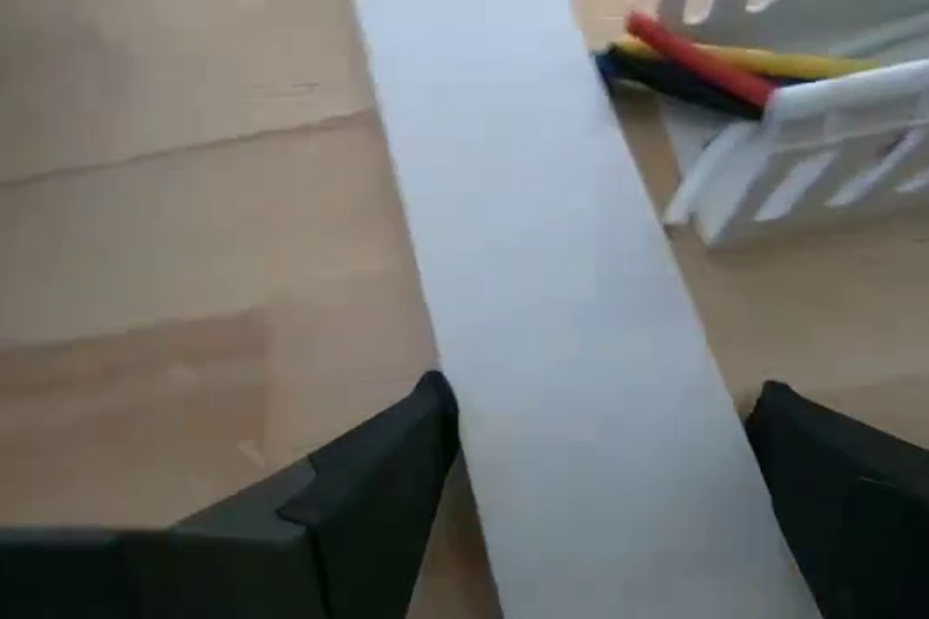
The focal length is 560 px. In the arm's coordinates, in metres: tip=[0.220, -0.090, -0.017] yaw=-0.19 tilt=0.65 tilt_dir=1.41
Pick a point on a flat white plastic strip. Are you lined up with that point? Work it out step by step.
Flat white plastic strip: at (558, 327)
Where the gripper would land, going straight down: (596, 410)
Offset right in the image ≈ -0.007 m
Offset up in the image ≈ 0.016 m
Image right, in the arm's axes = (cos(yaw), sin(yaw)) = (cos(-0.19), sin(-0.19)) = (0.982, -0.189)
Image up, in the arm's axes = (-sin(yaw), cos(yaw)) = (0.189, 0.982)
Move = offset right * image right + offset up * image up = -0.007 * (0.982, -0.189) + 0.016 * (0.189, 0.982) = (-0.004, 0.017) m
Target = tip + move = (0.220, -0.090) + (-0.004, 0.017) = (0.216, -0.073) m
Distance to move = sqrt((-0.004)^2 + 0.017^2) = 0.017 m
Lined up (within 0.02 m)? 0.017 < 0.02, so yes
